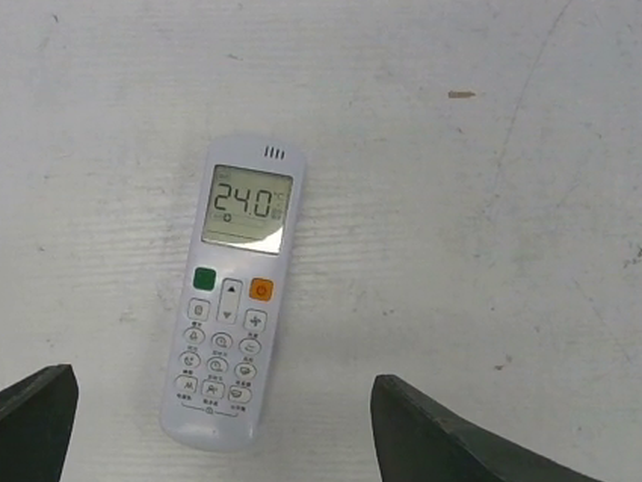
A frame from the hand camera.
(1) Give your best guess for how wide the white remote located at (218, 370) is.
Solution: I'd estimate 4.4 centimeters.
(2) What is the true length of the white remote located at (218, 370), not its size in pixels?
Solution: 14.4 centimeters end to end.
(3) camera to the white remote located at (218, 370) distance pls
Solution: Close to 27.0 centimeters.
